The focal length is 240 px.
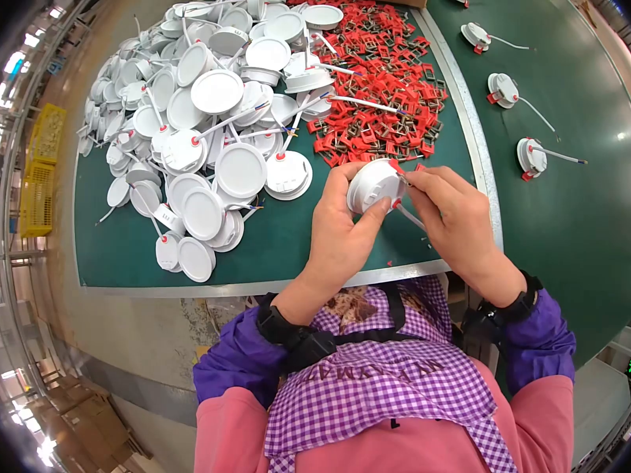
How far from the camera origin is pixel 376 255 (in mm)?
329

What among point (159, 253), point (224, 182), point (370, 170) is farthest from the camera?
point (159, 253)

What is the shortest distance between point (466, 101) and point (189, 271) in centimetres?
53.5

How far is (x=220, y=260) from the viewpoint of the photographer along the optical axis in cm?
35.0

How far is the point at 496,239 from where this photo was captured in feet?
1.005

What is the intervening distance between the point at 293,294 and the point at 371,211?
11.6 cm

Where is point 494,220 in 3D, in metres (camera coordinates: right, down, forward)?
(0.282, -0.025, 0.306)

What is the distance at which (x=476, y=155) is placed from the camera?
30.3cm

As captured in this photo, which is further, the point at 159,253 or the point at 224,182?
the point at 159,253

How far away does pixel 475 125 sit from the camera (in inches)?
11.91

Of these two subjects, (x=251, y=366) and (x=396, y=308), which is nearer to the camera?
(x=251, y=366)

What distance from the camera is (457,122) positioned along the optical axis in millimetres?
306

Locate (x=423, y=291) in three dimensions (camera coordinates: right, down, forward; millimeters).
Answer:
(198, 103, 405)

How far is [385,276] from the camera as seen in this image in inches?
12.99

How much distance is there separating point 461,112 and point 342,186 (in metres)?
0.274

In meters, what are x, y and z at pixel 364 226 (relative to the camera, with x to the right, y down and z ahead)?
(0.047, -0.010, 0.228)

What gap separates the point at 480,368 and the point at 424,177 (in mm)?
216

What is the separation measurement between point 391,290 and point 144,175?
1.564ft

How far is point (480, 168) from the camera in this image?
303mm

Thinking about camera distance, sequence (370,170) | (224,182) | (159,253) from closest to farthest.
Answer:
(370,170) < (224,182) < (159,253)

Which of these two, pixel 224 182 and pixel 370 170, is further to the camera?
pixel 224 182

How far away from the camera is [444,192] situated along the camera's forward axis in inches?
7.17

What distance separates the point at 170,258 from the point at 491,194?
52.7 cm
